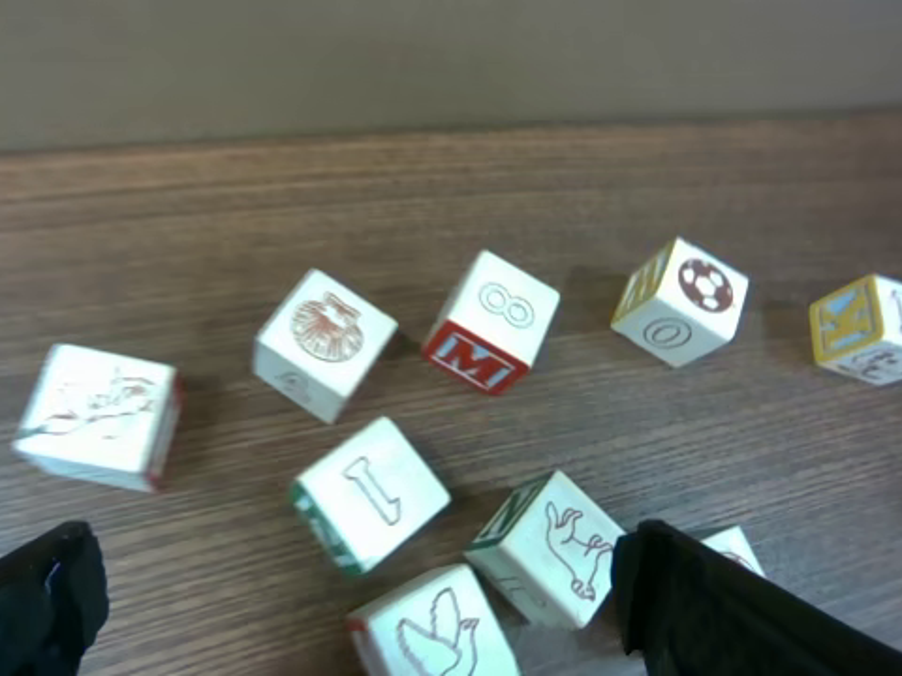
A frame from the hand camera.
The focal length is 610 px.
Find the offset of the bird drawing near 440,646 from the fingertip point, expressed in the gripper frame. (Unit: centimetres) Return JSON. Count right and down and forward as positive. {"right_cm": 1.8, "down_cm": 6.7, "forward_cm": 3.4}
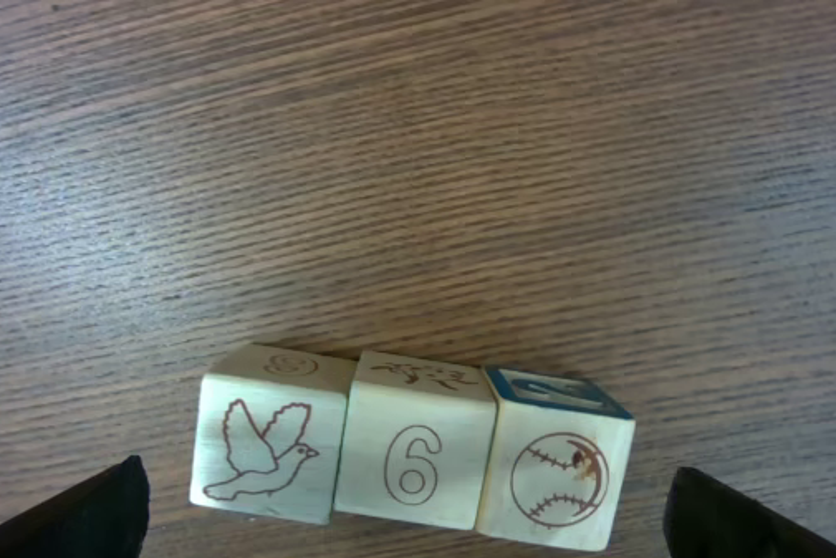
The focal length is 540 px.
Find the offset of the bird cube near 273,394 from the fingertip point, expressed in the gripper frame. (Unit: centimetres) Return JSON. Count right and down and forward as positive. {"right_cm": -2.7, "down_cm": -0.7, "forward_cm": 2.0}
